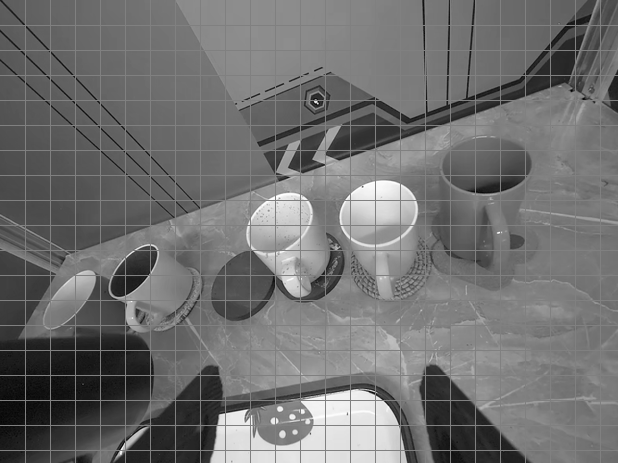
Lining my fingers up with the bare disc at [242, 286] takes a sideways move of twelve centimetres left.
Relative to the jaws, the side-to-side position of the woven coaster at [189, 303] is twenty-two centimetres left.
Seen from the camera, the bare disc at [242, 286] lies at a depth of forty-one centimetres.
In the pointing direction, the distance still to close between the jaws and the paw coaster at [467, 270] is twenty centimetres.
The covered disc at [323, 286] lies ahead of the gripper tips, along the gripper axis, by twenty-three centimetres.
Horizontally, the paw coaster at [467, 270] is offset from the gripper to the right.
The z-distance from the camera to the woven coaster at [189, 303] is forty-three centimetres.
